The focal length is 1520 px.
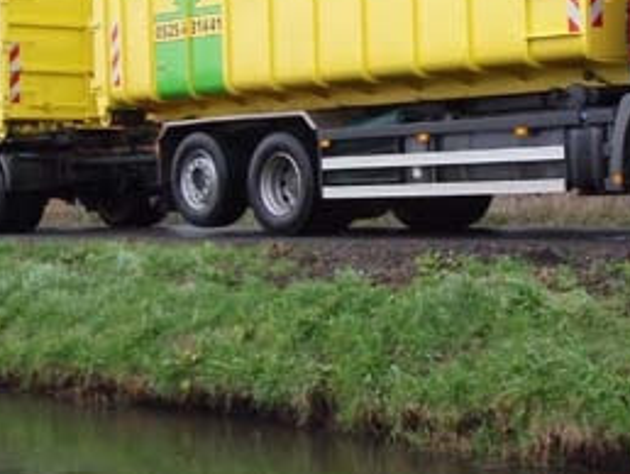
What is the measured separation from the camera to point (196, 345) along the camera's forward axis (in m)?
9.42

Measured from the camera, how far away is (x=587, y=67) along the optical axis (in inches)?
457

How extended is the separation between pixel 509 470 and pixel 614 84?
5167 millimetres

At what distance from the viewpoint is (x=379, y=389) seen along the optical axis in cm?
807

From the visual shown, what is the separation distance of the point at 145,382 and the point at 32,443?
0.99 meters

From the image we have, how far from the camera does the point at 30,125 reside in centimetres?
1774

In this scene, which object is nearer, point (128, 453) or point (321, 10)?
point (128, 453)

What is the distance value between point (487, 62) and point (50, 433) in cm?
494

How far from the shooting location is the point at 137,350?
9754mm

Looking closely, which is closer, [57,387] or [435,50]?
[57,387]

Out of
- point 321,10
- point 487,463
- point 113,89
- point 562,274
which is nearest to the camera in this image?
point 487,463

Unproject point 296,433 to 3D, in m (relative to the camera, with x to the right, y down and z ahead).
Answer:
(-0.10, 1.08, 8.42)

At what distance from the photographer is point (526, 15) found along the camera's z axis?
1174 centimetres

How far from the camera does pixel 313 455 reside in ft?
26.0

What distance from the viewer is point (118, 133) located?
58.5 ft

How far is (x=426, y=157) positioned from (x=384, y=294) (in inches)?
161

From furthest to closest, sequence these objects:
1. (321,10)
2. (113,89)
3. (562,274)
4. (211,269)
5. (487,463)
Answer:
(113,89) → (321,10) → (211,269) → (562,274) → (487,463)

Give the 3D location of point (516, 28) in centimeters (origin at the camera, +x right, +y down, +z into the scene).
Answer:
(158, -164, 1180)

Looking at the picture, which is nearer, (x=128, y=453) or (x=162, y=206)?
(x=128, y=453)

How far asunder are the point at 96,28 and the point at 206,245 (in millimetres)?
5591

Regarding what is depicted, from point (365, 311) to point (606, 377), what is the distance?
2.18 metres

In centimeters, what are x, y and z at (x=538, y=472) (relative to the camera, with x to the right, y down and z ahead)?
(104, 109, 708)

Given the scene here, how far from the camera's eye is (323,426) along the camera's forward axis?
840 centimetres
